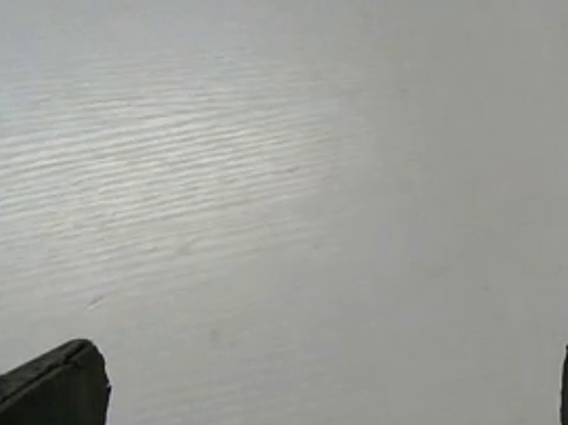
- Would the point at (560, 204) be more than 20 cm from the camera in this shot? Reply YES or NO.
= YES
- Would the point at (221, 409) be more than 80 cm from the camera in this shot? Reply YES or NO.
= NO
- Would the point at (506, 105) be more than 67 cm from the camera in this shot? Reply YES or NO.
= NO
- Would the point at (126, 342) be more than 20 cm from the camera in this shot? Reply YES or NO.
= YES
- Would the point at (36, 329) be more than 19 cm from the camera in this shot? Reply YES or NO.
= YES
